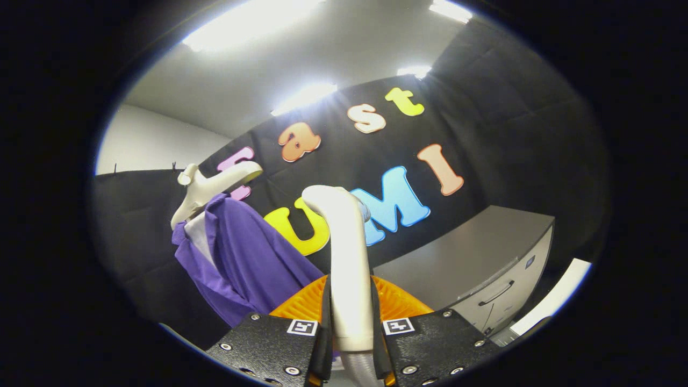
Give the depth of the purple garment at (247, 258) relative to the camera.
28.0 cm
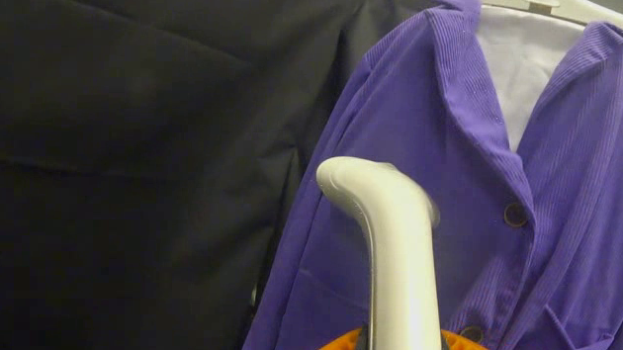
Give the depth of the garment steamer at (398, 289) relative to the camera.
12.1 cm
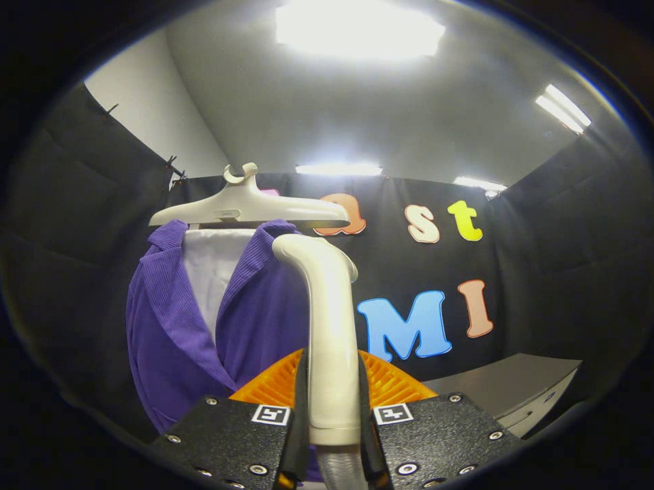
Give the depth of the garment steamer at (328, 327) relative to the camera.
12.2 cm
